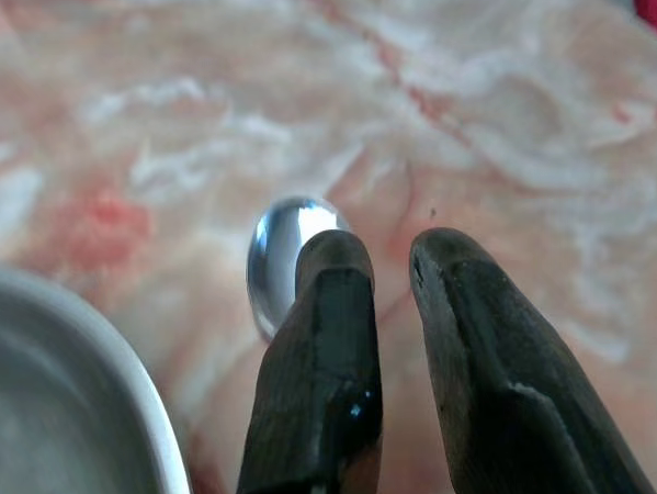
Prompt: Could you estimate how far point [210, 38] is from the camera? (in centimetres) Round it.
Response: 29 cm

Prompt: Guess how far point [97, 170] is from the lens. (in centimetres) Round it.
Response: 21 cm

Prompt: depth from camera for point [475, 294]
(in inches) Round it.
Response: 3 in

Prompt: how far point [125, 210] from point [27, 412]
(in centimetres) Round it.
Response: 9 cm

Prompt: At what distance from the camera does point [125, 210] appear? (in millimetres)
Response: 193 mm

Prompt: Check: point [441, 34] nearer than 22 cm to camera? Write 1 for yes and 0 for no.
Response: 0

